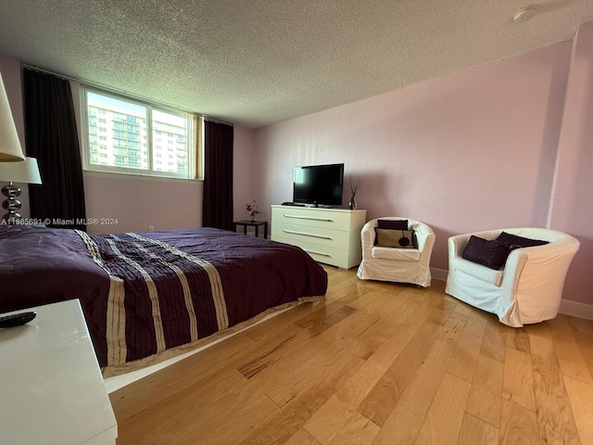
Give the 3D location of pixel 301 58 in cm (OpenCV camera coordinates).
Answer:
(5, -161, 240)

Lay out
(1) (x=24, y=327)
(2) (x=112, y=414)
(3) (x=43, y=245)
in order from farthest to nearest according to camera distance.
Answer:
1. (3) (x=43, y=245)
2. (1) (x=24, y=327)
3. (2) (x=112, y=414)

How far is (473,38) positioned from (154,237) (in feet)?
10.8

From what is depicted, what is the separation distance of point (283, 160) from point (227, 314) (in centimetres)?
339

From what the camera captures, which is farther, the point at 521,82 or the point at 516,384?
the point at 521,82

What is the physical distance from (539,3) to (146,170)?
4404mm

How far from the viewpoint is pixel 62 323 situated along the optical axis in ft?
2.32

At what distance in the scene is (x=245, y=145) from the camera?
190 inches

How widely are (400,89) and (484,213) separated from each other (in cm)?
178

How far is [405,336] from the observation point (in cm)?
167

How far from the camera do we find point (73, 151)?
2936 mm

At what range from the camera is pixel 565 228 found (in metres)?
2.08

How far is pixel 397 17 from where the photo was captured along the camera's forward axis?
184 centimetres

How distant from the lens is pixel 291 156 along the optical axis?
14.2 feet

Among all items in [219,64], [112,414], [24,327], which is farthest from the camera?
[219,64]

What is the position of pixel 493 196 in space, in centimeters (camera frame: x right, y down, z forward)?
(204, -27, 253)

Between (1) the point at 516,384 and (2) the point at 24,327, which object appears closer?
(2) the point at 24,327

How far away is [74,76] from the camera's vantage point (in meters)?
2.84

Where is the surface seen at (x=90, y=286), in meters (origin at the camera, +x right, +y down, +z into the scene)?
(-0.94, 0.29, 1.12)

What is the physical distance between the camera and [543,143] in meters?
2.27

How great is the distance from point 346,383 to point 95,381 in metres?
1.13

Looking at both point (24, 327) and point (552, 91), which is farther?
point (552, 91)

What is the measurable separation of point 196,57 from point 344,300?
271 centimetres
